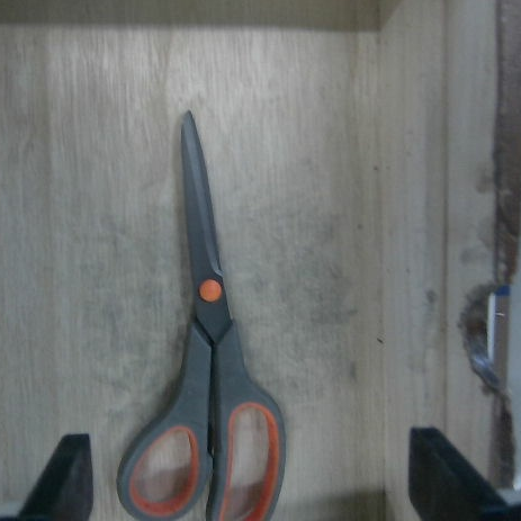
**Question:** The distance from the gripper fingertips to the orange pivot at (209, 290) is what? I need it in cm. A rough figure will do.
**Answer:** about 9 centimeters

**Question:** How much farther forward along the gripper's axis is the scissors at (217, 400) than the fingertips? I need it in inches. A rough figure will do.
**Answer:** about 3 inches

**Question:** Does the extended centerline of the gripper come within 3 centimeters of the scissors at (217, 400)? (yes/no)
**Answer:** yes

